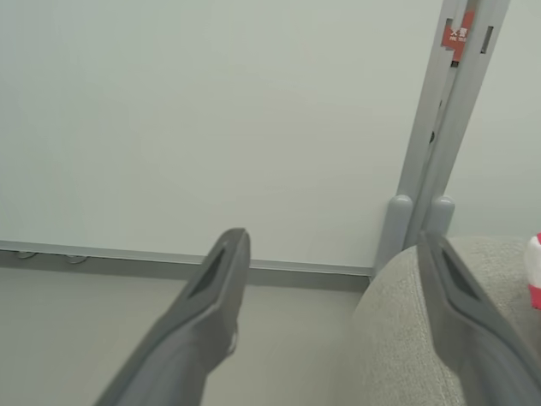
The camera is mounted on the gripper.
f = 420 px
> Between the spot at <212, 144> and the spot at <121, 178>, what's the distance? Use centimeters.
17.0 centimetres
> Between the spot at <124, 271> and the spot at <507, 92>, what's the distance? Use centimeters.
77.3 centimetres
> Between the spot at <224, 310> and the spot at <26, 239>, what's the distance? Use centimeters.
84.8 centimetres
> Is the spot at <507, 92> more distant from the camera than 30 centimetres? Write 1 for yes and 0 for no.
1
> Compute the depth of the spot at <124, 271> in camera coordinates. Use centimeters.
88.9 centimetres
